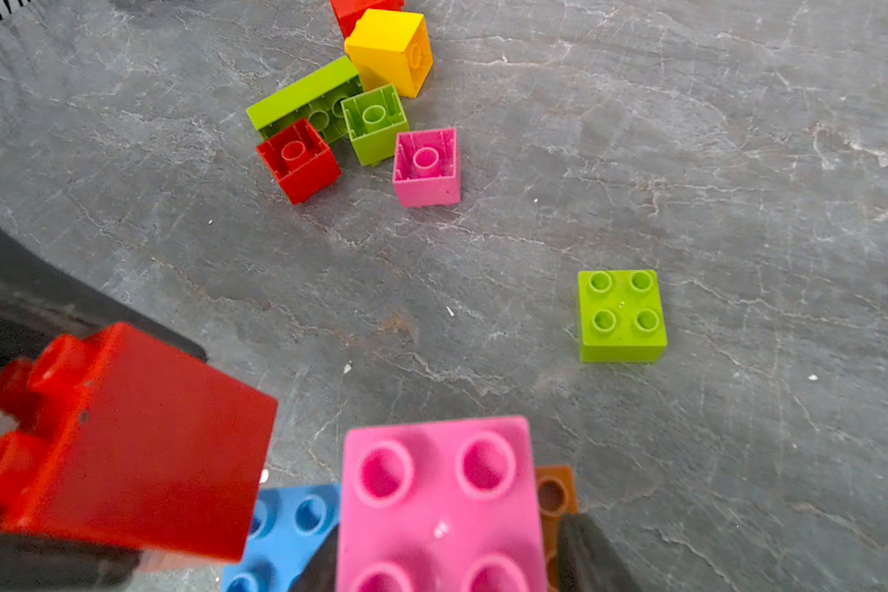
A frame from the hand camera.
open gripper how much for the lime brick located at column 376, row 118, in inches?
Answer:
1.3 inches.
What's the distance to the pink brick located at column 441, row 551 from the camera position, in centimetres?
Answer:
7.0 centimetres.
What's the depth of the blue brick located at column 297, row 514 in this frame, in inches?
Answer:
4.8 inches.
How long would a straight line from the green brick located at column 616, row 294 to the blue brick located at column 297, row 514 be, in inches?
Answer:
5.4 inches.
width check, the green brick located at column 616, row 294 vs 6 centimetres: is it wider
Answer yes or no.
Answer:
No.
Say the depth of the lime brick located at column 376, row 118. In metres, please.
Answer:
0.264 metres.
